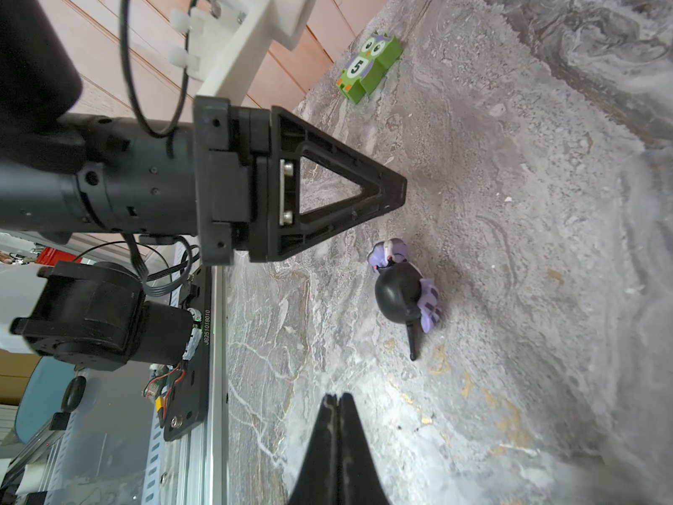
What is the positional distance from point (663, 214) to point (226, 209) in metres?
0.19

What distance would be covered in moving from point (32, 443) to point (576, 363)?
37.58 inches

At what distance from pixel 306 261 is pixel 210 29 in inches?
7.14

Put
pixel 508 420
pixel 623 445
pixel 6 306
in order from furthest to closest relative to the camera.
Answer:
pixel 6 306 > pixel 508 420 > pixel 623 445

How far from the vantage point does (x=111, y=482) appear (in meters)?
0.38

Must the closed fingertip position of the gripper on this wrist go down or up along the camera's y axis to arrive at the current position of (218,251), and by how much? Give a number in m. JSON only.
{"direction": "up", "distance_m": 0.050}

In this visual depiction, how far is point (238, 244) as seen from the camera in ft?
0.41

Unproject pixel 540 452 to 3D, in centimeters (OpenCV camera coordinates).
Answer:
(9.1, 8.3, 12.5)

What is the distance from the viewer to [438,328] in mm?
173

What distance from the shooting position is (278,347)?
261mm

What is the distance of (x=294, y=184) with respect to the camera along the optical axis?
0.13m

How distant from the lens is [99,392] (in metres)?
0.54

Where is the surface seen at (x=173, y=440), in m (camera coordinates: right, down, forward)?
(-0.178, 0.193, 0.314)

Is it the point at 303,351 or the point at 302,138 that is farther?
the point at 303,351

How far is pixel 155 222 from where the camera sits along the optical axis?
0.13 meters

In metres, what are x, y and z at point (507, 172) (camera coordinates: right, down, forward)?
(0.109, -0.048, 0.178)

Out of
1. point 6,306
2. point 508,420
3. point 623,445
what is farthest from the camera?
point 6,306

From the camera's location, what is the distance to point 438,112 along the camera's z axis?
0.23 m

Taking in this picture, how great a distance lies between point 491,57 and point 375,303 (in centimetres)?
20.1

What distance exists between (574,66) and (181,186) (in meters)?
0.24

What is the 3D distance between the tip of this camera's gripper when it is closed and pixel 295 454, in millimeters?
146

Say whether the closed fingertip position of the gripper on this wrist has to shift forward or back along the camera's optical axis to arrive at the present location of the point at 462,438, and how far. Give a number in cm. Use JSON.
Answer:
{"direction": "forward", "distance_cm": 5.0}

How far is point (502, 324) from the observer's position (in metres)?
0.15

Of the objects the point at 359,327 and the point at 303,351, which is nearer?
the point at 359,327

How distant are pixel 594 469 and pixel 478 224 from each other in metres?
0.12

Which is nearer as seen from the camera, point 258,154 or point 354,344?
point 258,154

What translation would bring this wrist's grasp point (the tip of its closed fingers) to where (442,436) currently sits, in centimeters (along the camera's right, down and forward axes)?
(5.5, 4.2, 5.6)
